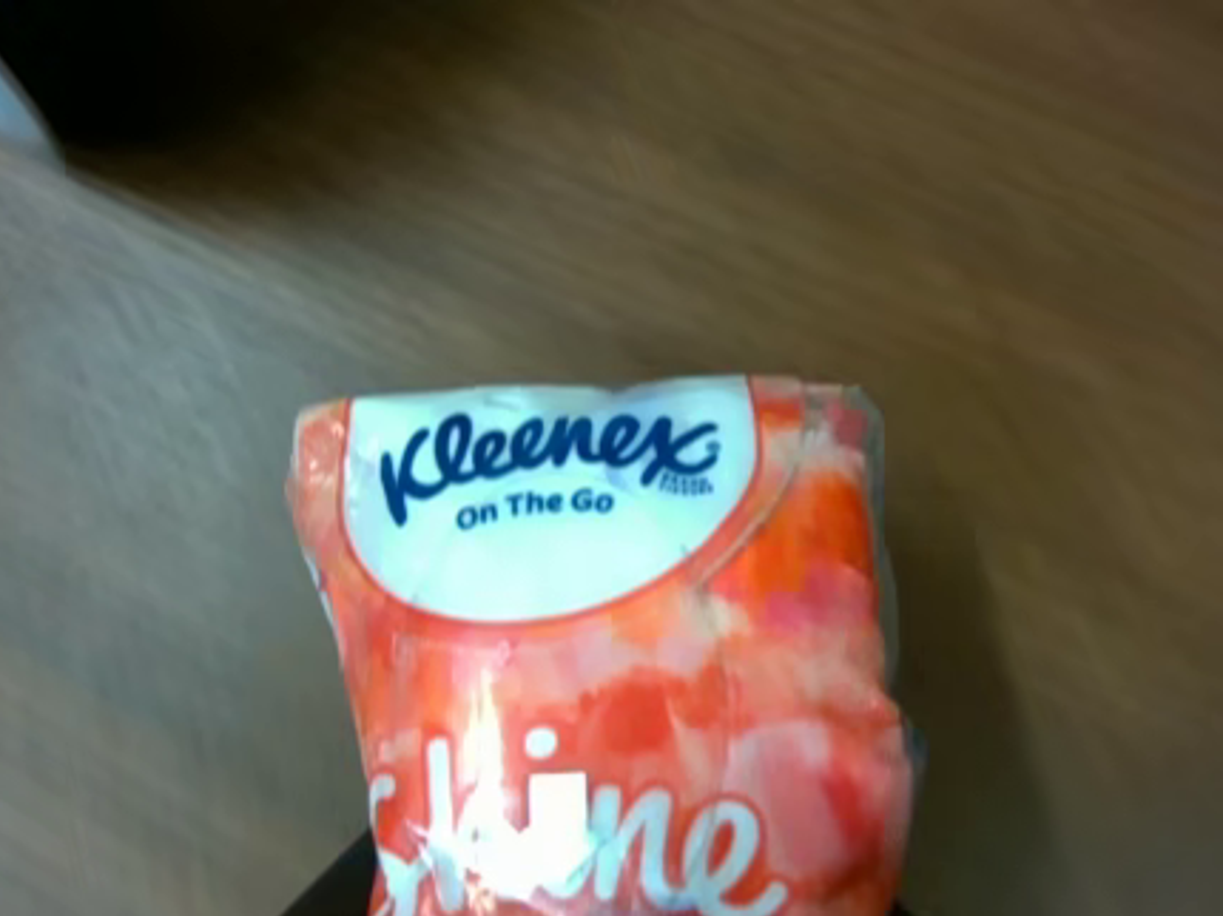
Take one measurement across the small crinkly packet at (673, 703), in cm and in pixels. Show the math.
True span ≈ 4.0 cm
Edge pixels: (360, 731), (881, 686)
Span in pixels = sqrt((881 - 360)^2 + (731 - 686)^2) = 523 px
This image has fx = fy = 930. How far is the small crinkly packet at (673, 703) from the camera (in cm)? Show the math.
Distance = focal length * true span / span in pixels = 930 * 4.0 / 523 = 7.1 cm
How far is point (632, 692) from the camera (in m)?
0.066
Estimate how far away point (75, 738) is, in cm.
11.5
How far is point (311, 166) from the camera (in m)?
0.122
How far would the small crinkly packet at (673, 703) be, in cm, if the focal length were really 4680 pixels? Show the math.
Distance = focal length * true span / span in pixels = 4680 * 4.0 / 523 = 35.8 cm
